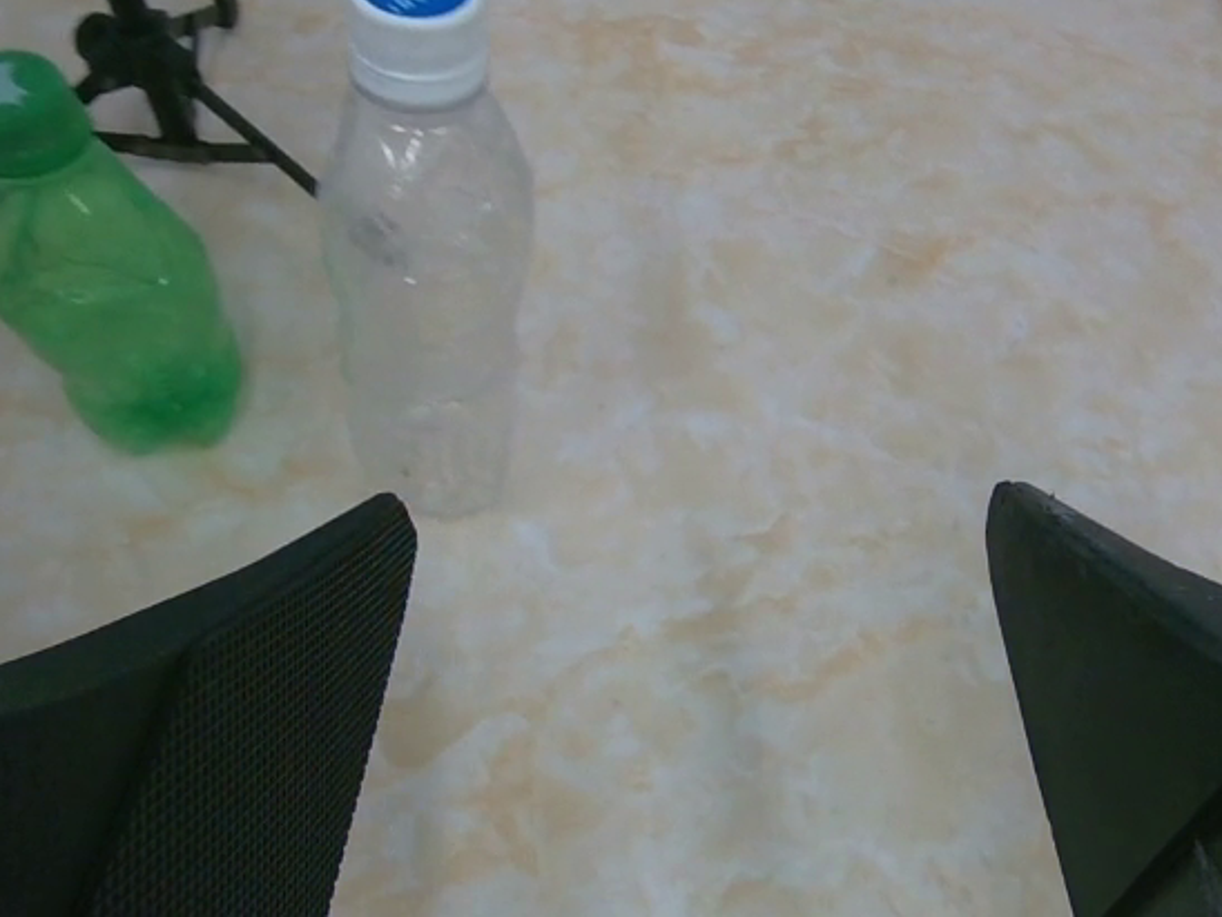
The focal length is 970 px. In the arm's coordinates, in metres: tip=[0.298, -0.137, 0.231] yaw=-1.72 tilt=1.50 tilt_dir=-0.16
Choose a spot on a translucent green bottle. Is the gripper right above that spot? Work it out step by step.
Translucent green bottle: pixel (99, 282)
Spot straight below the gripper: (589, 815)
Error right in the picture ≈ -0.162 m
Error up in the picture ≈ 0.118 m
Picture right, in the arm's axes = (cos(yaw), sin(yaw)) = (cos(-1.72), sin(-1.72)) = (-0.149, -0.989)
Picture up, in the arm's axes = (-sin(yaw), cos(yaw)) = (0.989, -0.149)
Move = error right × picture right + error up × picture up = -0.162 × (-0.149, -0.989) + 0.118 × (0.989, -0.149) = (0.141, 0.143) m
New position = tip + move = (0.298, -0.137) + (0.141, 0.143) = (0.439, 0.006) m
Length of the move = √(0.141² + 0.143²) = 0.201 m
Lined up (within 0.02 m)? 0.201 ≥ 0.02, so no
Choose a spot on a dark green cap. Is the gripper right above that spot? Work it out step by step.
Dark green cap: pixel (14, 92)
Spot straight below the gripper: (589, 815)
Error right in the picture ≈ -0.172 m
Error up in the picture ≈ 0.133 m
Picture right, in the arm's axes = (cos(yaw), sin(yaw)) = (cos(-1.72), sin(-1.72)) = (-0.149, -0.989)
Picture up, in the arm's axes = (-sin(yaw), cos(yaw)) = (0.989, -0.149)
Move = error right × picture right + error up × picture up = -0.172 × (-0.149, -0.989) + 0.133 × (0.989, -0.149) = (0.157, 0.150) m
New position = tip + move = (0.298, -0.137) + (0.157, 0.150) = (0.455, 0.013) m
Length of the move = √(0.157² + 0.150²) = 0.217 m
Lined up (within 0.02 m)? 0.217 ≥ 0.02, so no
